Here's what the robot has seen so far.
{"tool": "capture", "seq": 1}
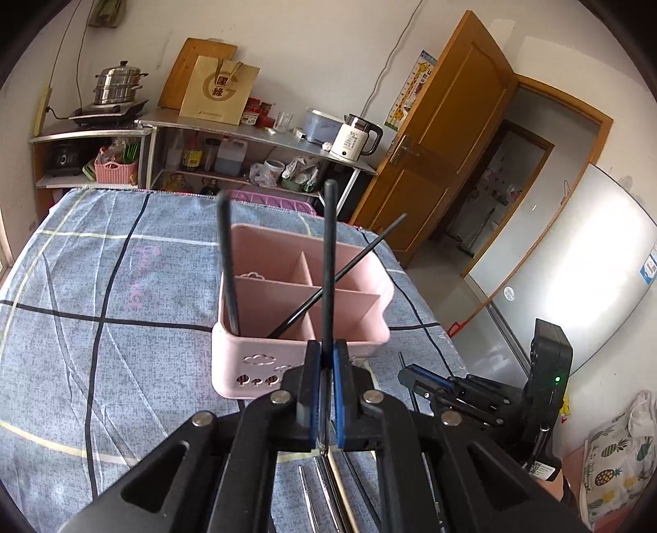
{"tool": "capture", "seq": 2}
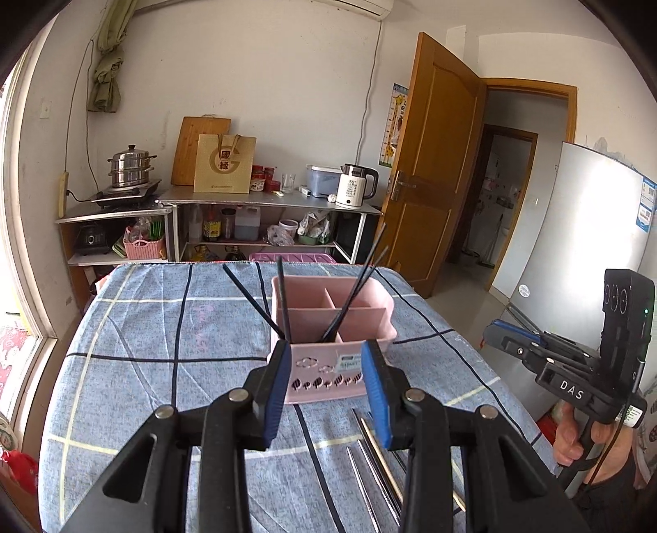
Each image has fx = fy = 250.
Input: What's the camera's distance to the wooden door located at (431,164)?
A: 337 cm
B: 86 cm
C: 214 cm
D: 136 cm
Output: D: 136 cm
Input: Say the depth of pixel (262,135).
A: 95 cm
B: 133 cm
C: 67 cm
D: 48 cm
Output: B: 133 cm
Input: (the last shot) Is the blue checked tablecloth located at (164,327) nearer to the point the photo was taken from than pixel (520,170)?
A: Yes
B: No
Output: A: Yes
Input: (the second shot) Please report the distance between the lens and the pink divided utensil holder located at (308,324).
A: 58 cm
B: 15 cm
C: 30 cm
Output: C: 30 cm
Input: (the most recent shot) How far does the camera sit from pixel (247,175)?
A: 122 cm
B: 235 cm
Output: A: 122 cm
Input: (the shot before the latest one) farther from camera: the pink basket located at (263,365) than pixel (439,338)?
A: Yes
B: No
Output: B: No
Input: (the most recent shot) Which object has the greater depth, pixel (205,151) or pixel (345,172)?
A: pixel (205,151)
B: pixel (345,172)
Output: B: pixel (345,172)
